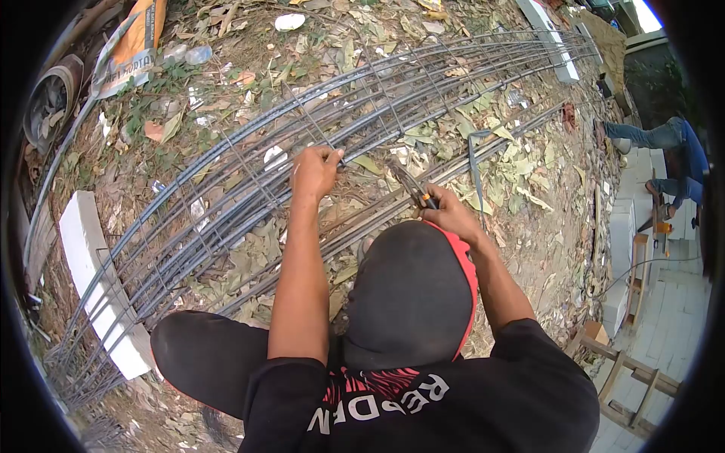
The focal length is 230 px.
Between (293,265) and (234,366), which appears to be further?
(293,265)

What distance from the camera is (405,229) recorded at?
0.208 meters

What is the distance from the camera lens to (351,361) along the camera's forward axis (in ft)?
0.896

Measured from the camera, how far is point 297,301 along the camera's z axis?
0.956 ft

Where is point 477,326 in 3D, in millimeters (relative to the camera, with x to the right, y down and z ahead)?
(383, 342, 665)

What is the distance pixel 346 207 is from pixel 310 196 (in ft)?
0.744

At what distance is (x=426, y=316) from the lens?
6.48 inches

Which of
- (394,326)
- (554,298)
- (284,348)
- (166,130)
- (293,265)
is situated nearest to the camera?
(394,326)

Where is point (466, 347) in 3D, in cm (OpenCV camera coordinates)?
(35.3, 42.1, 66.6)

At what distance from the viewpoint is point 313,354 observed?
0.870ft

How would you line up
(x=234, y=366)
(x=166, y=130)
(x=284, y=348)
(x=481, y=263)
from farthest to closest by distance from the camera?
1. (x=166, y=130)
2. (x=481, y=263)
3. (x=284, y=348)
4. (x=234, y=366)

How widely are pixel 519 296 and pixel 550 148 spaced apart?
0.852m

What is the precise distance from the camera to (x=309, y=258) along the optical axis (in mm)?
325

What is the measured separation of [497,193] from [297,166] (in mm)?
626

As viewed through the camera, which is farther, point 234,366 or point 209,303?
point 209,303

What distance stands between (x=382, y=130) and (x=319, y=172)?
28.2cm

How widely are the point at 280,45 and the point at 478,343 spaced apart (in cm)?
115.8

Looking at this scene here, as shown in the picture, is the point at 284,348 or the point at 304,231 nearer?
the point at 284,348

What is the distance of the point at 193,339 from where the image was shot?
0.643ft

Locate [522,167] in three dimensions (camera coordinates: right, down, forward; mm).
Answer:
(589, -216, 701)

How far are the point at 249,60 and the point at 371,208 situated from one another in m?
0.561

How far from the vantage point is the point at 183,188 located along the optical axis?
0.462 metres

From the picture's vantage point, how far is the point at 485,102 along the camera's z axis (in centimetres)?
64.7
